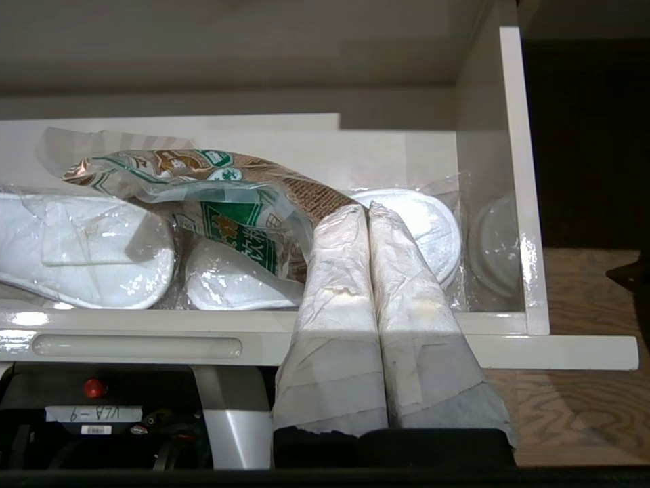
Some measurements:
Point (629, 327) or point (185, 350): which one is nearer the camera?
point (185, 350)
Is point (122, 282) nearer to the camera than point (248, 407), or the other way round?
point (122, 282)
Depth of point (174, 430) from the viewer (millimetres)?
571 mm
